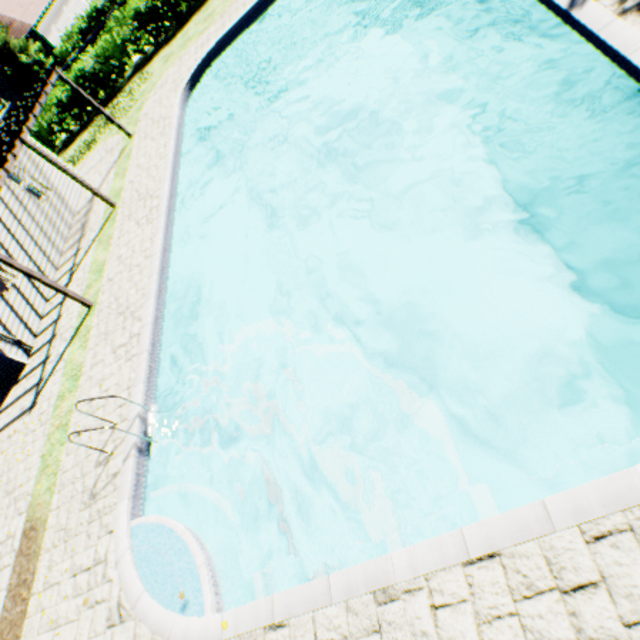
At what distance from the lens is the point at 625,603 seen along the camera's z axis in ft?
10.5

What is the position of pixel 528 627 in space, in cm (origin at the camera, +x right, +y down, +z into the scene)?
(178, 264, 350)

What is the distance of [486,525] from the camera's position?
13.4ft

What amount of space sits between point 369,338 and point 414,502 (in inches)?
147

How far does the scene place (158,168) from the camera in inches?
631

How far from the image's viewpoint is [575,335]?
21.7ft

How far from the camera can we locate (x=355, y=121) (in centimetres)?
1524

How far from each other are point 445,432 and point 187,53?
68.0 feet

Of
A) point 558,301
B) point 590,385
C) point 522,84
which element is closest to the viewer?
point 590,385

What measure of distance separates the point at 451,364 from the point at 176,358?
6.46 metres

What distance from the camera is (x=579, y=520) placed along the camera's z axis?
364cm

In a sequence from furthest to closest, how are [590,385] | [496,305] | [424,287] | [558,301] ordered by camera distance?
[424,287], [496,305], [558,301], [590,385]

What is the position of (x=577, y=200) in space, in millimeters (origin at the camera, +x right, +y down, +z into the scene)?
(4607, -2105, 7982)

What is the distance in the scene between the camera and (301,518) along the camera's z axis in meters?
6.53

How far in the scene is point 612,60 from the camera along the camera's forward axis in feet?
21.5

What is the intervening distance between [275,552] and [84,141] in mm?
25541

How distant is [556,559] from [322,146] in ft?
47.8

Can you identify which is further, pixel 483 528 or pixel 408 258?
pixel 408 258

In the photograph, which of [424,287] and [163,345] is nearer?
[424,287]

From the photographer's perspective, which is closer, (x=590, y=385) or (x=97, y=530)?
(x=590, y=385)

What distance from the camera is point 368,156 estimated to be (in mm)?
13547

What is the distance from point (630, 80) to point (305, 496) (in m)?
7.70

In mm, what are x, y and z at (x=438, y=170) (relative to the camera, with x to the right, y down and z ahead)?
(2862, -3510, 11081)
